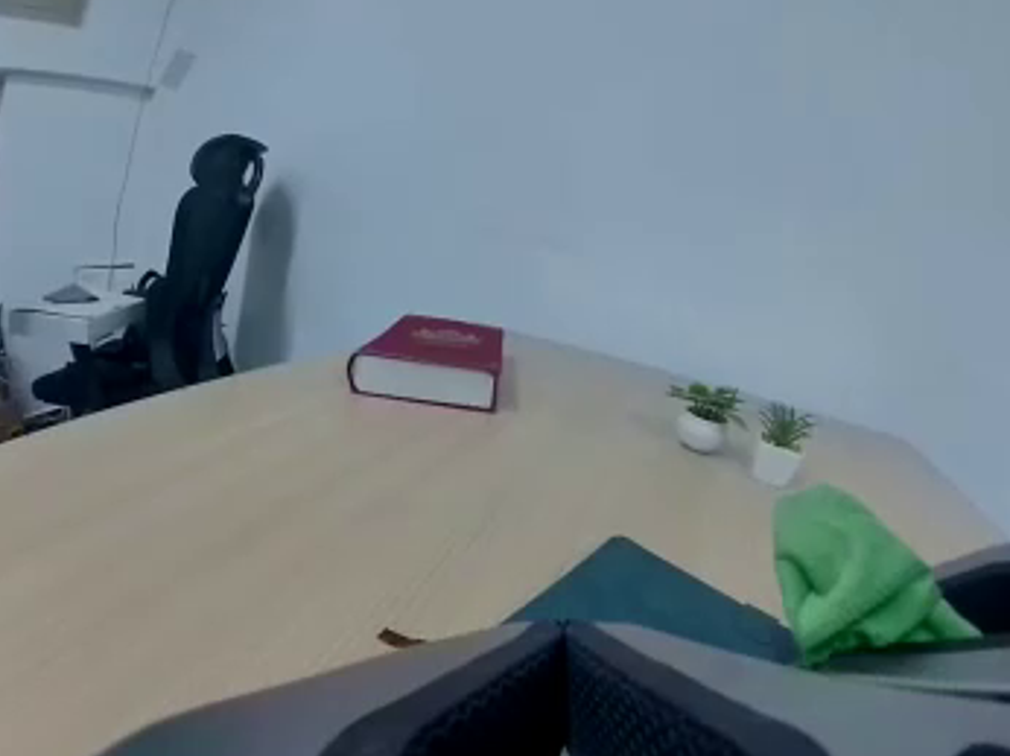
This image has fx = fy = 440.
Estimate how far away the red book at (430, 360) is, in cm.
50.9
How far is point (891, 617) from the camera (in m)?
0.12
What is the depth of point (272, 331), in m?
1.36
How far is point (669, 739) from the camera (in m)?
0.06
